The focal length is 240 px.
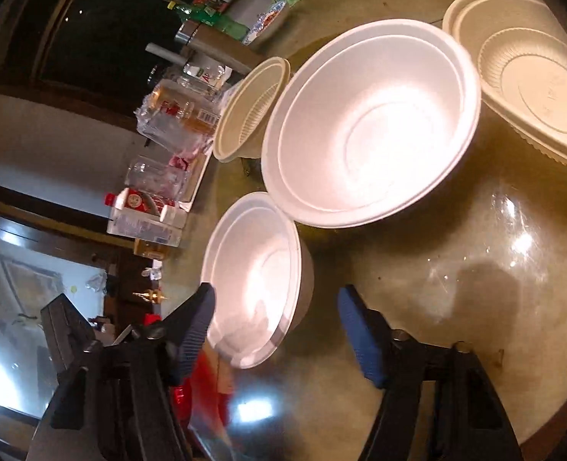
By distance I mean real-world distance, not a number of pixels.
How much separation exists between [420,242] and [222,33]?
0.492 m

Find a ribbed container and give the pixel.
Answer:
(527, 81)

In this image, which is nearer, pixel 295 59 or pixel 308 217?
pixel 308 217

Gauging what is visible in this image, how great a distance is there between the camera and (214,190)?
430mm

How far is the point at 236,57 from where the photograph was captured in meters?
0.381

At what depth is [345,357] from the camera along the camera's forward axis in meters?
0.166

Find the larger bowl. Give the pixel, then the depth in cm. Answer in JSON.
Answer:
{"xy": [370, 123], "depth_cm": 15.7}

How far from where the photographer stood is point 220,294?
0.684 ft

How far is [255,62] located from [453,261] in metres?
0.493

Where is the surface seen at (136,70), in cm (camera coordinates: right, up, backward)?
(-95.3, 105.6, -105.8)

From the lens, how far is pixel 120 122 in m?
1.167

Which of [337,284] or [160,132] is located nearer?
[337,284]

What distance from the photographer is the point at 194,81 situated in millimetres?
455

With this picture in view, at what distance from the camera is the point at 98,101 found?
3.352 ft

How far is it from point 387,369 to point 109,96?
1862mm

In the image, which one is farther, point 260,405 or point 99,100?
point 99,100

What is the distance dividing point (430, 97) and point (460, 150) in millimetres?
83

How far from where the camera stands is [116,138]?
1.229m

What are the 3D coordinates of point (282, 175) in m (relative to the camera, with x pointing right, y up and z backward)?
(-0.001, 0.036, -0.152)
